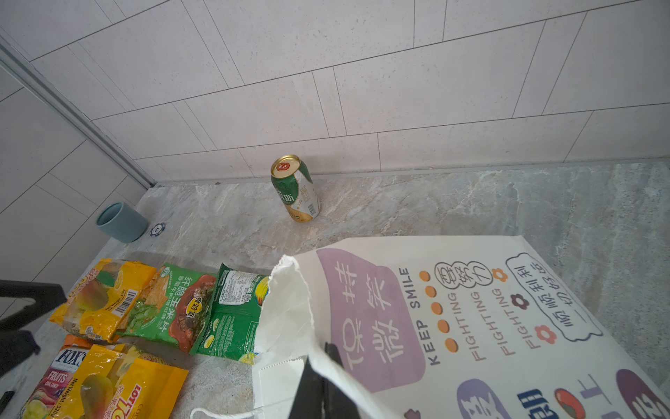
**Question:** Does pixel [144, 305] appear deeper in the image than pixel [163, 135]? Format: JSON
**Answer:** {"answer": false}

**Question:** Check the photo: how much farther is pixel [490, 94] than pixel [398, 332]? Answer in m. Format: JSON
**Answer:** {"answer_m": 0.226}

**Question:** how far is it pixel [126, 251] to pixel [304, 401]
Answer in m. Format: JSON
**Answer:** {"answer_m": 0.706}

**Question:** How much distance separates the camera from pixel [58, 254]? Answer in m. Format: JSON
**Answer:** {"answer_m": 0.591}

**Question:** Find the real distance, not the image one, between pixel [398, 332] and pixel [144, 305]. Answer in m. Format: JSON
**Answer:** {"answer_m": 0.474}

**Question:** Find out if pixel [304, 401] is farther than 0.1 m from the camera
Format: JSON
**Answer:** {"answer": false}

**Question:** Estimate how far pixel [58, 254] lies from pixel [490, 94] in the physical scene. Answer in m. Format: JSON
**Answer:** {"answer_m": 0.984}

